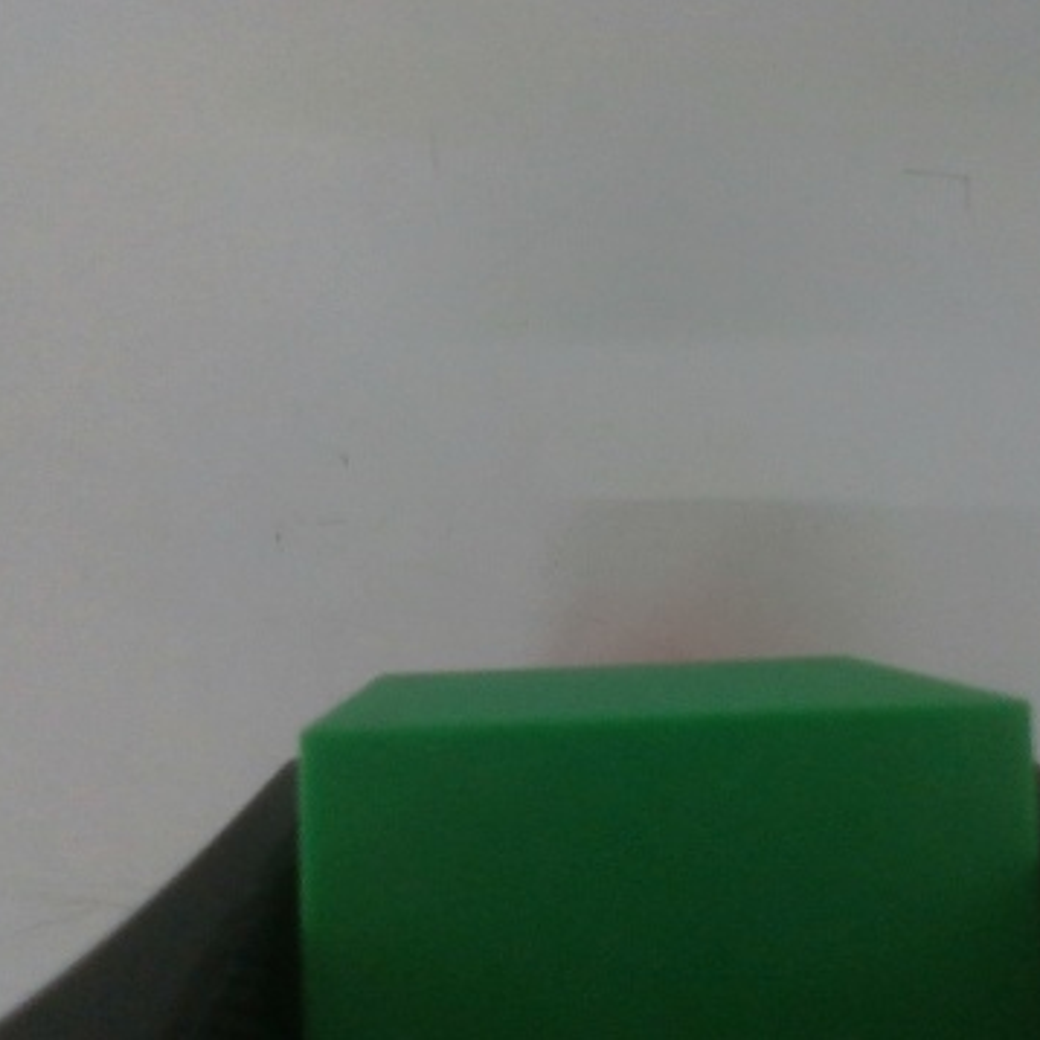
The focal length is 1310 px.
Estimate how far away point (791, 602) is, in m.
0.265
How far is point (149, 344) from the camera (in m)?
0.256
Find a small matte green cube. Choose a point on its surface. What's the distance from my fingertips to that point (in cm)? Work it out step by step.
Where the fingertips would meet: at (674, 839), depth ≈ 11.9 cm
Small matte green cube: at (707, 852), depth ≈ 10.3 cm
Ahead = object depth - fingertip depth = 10.3 - 11.9 = -1.6 cm
Right of the fingertips ≈ 0.2 cm
Down from the fingertips ≈ -0.3 cm
Distance = sqrt(ahead^2 + right^2 + down^2) = sqrt((-1.6)^2 + 0.2^2 + (-0.3)^2) = 1.6 cm
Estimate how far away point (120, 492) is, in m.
0.252
